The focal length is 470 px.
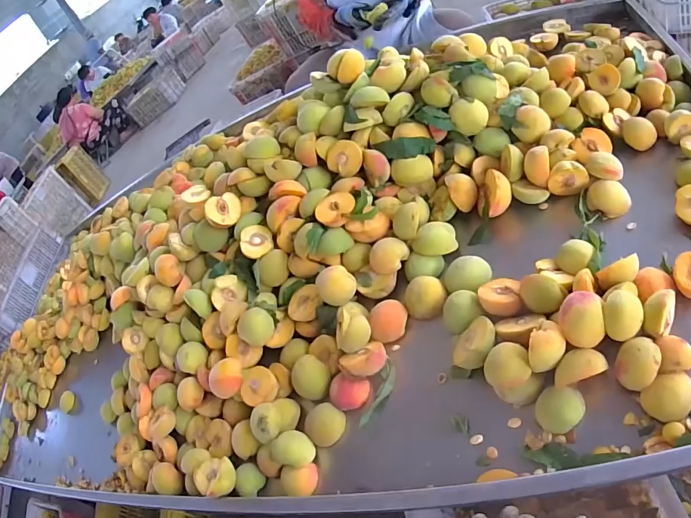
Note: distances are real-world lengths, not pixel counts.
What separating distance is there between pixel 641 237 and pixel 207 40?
489.1 centimetres

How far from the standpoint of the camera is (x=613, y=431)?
16.48 inches

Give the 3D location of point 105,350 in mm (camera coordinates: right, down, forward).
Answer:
(-671, 209, 1136)

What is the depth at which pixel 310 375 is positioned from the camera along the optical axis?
2.105 ft

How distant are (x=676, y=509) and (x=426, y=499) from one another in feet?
1.04

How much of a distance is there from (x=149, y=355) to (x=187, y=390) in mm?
173

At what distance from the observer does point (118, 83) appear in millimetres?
3942

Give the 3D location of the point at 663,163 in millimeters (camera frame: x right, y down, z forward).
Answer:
(494, -176, 612)

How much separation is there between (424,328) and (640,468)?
1.155ft

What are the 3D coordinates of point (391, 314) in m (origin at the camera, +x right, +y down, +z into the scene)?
(0.065, 0.078, 0.646)

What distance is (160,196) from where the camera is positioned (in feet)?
3.75

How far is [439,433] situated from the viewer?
0.53 m

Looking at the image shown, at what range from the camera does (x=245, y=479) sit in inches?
24.36

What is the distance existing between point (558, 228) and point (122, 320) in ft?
2.87

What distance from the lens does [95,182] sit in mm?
3577

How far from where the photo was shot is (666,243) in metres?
0.53

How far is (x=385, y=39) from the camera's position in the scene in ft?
4.51

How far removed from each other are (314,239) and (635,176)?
1.674 ft
